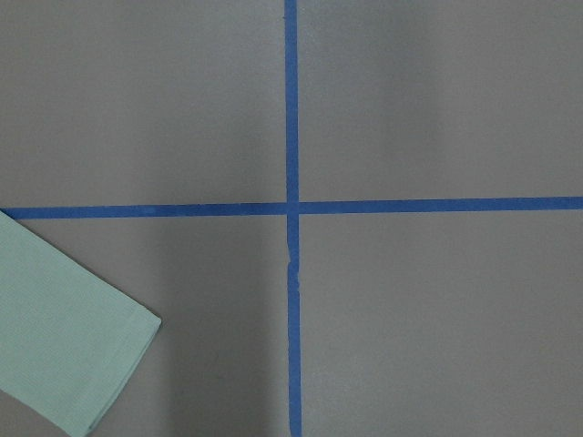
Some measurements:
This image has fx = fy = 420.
[request] I'd like the distance from the camera to the spot at pixel (275, 323).
[reply] 34.6 cm
[request] What's the distance to the spot at pixel (220, 391) from the camera position?
[reply] 34.8 cm
[request] How much is the distance from the spot at pixel (345, 157) to the spot at pixel (275, 323)?
[reply] 14.7 cm
